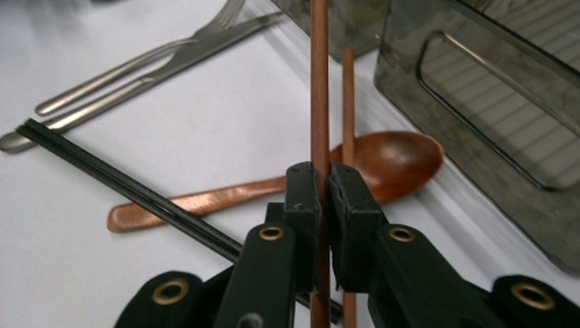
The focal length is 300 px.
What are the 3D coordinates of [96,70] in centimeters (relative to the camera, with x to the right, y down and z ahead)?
(-16.1, -7.8, 24.6)

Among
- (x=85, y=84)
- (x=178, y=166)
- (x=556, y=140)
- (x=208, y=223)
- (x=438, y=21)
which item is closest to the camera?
(x=556, y=140)

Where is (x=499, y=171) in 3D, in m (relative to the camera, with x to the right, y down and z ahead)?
(0.098, 0.003, 0.137)

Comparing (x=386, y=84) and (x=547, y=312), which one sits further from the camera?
(x=386, y=84)

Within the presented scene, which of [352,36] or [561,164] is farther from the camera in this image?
[352,36]

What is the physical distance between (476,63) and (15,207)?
0.265 metres

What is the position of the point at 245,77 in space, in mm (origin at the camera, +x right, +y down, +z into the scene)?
(-33, -64, 220)

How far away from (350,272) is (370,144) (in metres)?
0.105

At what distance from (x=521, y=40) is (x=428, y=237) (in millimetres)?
93

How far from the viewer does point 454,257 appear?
142 millimetres

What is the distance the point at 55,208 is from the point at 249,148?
0.124 metres

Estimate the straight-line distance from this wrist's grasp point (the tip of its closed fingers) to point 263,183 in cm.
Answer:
5.4

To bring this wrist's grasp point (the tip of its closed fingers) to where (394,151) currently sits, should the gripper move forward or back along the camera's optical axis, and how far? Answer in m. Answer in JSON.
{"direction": "forward", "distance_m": 0.047}

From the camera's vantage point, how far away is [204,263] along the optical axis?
152mm

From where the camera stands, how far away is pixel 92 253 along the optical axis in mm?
162

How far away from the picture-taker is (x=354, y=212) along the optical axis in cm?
6.8

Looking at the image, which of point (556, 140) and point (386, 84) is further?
point (386, 84)

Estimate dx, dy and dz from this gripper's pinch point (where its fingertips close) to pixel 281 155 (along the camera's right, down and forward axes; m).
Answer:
(-0.014, -0.012, 0.069)

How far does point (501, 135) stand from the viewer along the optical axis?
128mm

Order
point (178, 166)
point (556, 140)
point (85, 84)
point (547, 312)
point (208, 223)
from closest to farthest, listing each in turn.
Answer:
point (547, 312), point (556, 140), point (208, 223), point (178, 166), point (85, 84)

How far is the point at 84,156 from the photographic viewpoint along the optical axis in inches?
7.29

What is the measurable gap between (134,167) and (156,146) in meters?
0.019

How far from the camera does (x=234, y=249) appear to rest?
151 mm

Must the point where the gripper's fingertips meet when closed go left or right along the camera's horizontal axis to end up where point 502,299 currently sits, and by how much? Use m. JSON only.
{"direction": "right", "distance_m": 0.027}

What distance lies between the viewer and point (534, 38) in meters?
0.206

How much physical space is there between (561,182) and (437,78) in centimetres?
6.6

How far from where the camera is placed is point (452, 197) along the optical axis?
0.157m
